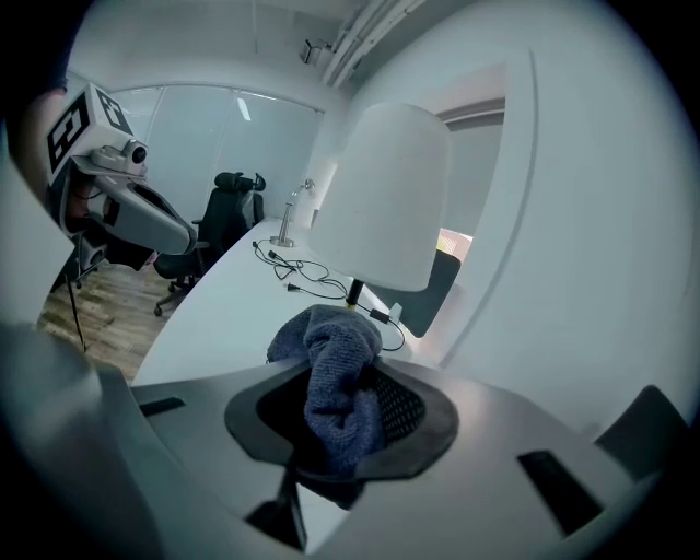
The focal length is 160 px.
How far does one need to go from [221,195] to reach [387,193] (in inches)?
66.82

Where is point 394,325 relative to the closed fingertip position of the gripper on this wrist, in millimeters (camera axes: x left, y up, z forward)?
(-147, -96, 389)

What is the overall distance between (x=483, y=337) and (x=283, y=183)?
248.3 cm

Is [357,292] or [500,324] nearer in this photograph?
[357,292]

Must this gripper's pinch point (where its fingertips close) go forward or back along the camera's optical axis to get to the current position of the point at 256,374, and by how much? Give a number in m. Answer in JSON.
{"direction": "back", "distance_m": 0.036}

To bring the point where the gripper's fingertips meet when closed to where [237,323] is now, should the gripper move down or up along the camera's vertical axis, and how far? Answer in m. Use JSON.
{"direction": "down", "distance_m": 0.046}

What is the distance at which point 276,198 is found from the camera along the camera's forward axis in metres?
2.016

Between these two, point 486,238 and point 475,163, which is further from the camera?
point 475,163

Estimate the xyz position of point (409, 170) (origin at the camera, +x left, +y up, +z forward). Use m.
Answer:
(-0.051, 0.091, 0.120)

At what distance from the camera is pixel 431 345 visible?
1.480ft

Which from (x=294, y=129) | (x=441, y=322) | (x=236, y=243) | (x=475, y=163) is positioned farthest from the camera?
(x=294, y=129)

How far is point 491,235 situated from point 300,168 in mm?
2351

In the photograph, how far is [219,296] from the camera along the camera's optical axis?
1.188ft

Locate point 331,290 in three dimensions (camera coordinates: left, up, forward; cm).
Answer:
(6.3, -4.6, 59.5)

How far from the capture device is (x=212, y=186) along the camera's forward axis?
1611 millimetres

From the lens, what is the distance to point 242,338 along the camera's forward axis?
0.922 feet

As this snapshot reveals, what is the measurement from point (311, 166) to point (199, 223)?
1557 mm

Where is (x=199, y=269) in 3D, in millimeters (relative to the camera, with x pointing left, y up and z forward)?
(1253, 68, 1103)

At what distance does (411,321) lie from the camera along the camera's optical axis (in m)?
0.455

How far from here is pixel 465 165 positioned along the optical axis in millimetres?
565

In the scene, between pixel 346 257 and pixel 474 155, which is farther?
pixel 474 155

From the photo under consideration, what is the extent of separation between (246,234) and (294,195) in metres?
0.399

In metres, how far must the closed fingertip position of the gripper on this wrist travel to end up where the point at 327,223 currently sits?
0.115

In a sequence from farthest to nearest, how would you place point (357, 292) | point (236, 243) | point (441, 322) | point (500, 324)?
point (236, 243)
point (441, 322)
point (500, 324)
point (357, 292)

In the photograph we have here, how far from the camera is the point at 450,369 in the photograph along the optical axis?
0.401 m

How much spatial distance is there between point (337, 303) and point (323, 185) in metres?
2.177

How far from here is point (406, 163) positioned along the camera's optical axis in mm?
119
